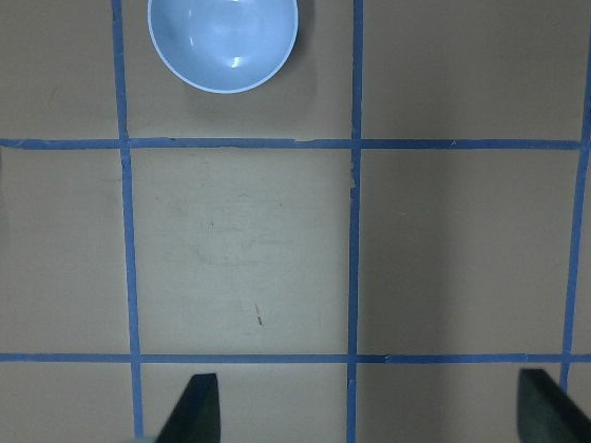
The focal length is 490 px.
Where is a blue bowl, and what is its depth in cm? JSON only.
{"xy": [222, 6], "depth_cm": 47.9}
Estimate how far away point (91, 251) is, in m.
0.528
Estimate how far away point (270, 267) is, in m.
0.532
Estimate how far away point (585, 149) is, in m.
0.515
